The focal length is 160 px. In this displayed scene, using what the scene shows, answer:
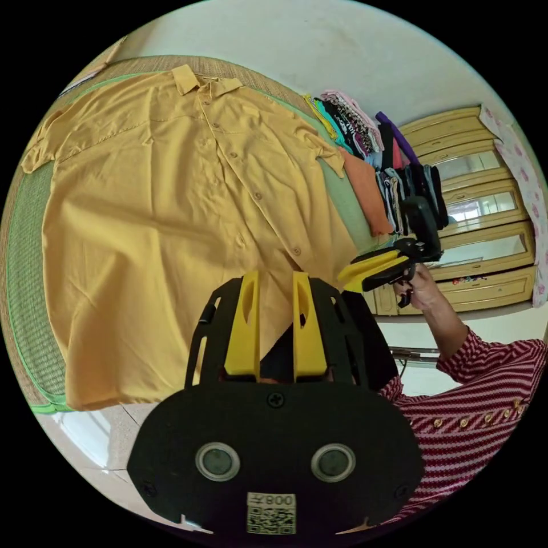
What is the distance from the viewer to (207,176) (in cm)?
18.8

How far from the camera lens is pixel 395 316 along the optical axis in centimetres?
131.2

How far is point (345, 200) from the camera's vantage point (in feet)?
1.50

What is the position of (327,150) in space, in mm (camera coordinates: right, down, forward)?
(170, -434, 427)

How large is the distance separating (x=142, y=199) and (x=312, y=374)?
0.24 metres

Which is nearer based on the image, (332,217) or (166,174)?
(166,174)

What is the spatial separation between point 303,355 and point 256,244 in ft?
0.53

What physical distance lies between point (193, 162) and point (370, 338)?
45.7 centimetres

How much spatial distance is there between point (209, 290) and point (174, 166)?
0.18 meters

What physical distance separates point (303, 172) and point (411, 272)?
1.024ft

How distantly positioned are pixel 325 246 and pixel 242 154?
0.746 feet

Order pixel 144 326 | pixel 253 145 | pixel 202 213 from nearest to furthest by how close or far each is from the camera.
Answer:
1. pixel 144 326
2. pixel 202 213
3. pixel 253 145

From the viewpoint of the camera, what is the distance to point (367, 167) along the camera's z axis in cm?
55.8

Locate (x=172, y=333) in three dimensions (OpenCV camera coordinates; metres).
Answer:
(-0.109, 0.056, 0.141)

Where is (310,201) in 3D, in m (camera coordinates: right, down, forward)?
(0.065, -0.156, 0.299)

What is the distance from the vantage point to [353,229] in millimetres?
454

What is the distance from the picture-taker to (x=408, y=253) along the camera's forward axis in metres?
0.17

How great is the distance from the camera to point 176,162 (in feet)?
0.53

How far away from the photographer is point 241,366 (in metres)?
0.06

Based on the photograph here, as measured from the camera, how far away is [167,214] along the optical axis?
15.6 centimetres

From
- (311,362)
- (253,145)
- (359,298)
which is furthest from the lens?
(359,298)

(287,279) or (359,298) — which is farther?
(359,298)

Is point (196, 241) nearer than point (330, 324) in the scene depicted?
No
